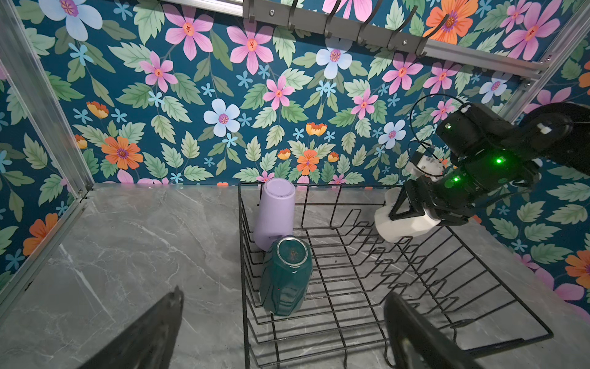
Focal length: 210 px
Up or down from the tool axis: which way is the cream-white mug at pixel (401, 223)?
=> Go down.
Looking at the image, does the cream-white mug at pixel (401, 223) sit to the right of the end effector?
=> Yes.
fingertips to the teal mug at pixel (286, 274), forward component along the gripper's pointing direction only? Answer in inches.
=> Roughly 5.7 in ahead of the tips.
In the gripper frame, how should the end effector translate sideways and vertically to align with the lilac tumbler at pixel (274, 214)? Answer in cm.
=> Shift 1.3 cm to the left and 12.4 cm down.
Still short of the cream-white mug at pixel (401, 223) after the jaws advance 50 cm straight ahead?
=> No.
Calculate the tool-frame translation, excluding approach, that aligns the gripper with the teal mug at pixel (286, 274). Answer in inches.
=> The sideways and vertical offset from the gripper's axis to the teal mug at pixel (286, 274) is 0.3 in to the right and 5.6 in down.
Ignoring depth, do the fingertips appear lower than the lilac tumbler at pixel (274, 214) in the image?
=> Yes.
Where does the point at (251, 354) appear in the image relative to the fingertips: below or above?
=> The point at (251, 354) appears below the fingertips in the image.
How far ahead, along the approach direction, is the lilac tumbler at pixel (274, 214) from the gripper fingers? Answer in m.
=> About 0.255 m along the axis.
